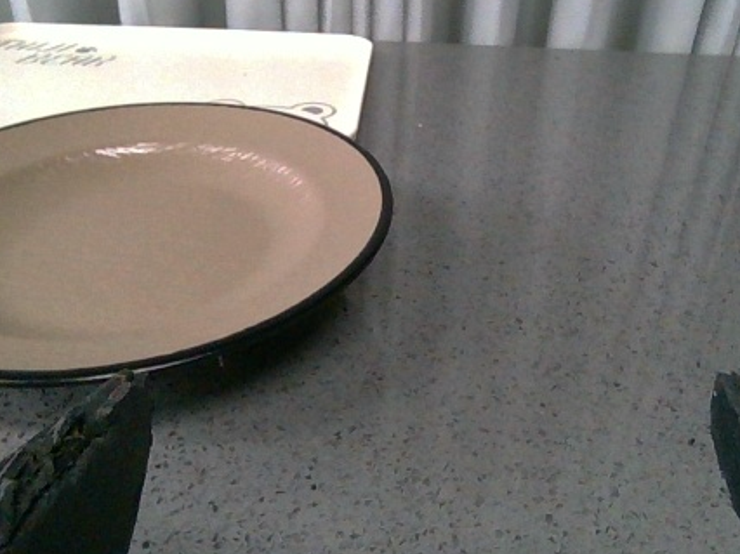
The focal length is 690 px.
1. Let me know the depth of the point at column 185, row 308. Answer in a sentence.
Seen from the camera, the point at column 185, row 308 lies at a depth of 27.3 centimetres.
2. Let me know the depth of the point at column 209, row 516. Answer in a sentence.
Seen from the camera, the point at column 209, row 516 lies at a depth of 21.7 centimetres.
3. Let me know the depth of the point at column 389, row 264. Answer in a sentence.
Seen from the camera, the point at column 389, row 264 lies at a depth of 34.2 centimetres.
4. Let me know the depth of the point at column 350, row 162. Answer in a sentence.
Seen from the camera, the point at column 350, row 162 lies at a depth of 32.4 centimetres.
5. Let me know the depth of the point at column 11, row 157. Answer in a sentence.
Seen from the camera, the point at column 11, row 157 lies at a depth of 33.6 centimetres.
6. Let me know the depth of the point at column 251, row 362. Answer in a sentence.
Seen from the camera, the point at column 251, row 362 lies at a depth of 27.7 centimetres.
